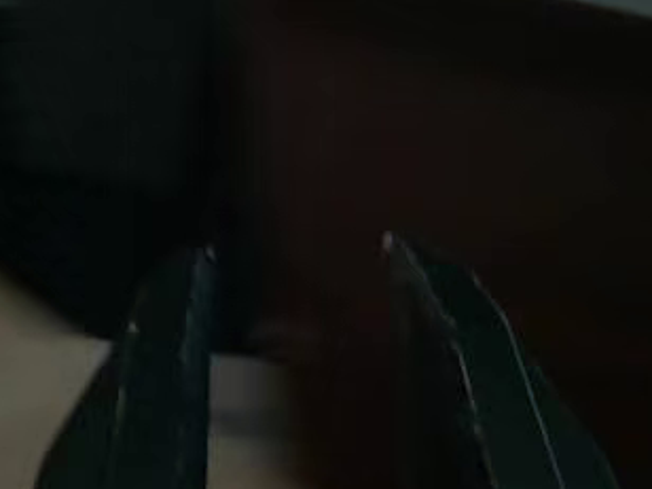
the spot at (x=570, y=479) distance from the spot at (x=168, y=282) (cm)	4.7
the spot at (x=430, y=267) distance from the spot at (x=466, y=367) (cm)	2.0
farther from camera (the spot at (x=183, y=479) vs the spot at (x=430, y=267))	spot at (x=430, y=267)
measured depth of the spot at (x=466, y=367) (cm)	8.4
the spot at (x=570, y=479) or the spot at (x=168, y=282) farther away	spot at (x=168, y=282)
